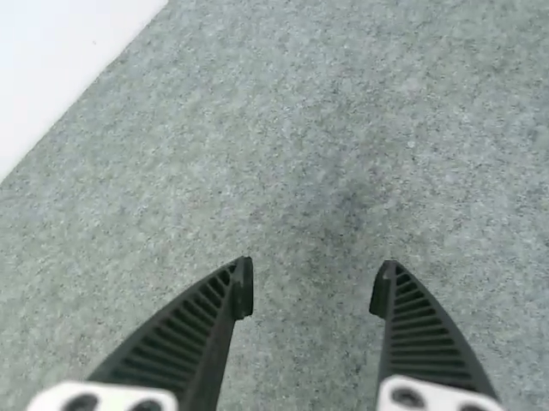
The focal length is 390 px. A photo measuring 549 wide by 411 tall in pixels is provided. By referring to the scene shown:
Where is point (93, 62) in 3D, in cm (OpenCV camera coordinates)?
(-19.0, -14.3, 38.7)

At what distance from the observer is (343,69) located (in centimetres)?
30.4

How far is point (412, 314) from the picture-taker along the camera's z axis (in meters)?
0.106

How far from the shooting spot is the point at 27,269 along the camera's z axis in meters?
0.310

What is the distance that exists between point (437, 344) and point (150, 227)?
0.243m

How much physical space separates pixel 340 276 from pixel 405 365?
0.148 m

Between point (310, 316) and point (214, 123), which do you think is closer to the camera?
point (310, 316)

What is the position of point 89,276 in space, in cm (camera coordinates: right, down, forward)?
(-14.4, 5.3, 28.9)

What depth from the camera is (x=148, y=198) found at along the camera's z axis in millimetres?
306

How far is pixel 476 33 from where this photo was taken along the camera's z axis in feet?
0.925

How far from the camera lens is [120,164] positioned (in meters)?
0.330

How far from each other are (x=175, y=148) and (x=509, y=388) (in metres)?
0.276

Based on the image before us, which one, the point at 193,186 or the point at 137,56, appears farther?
the point at 137,56

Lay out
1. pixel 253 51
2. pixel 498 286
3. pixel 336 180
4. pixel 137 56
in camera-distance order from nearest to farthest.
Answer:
pixel 498 286 → pixel 336 180 → pixel 253 51 → pixel 137 56

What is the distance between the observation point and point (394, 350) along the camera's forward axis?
0.307 ft

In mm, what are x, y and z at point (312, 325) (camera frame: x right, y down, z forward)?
(17, 71, 228)

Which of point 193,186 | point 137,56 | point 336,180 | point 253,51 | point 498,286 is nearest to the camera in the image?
point 498,286

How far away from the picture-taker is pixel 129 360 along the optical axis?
8.2 cm

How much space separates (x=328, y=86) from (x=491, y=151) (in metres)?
0.126

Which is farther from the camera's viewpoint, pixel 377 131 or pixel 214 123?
pixel 214 123

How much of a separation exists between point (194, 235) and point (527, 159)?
0.727 feet

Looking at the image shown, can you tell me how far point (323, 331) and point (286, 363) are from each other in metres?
0.028

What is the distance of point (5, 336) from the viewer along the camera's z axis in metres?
0.287
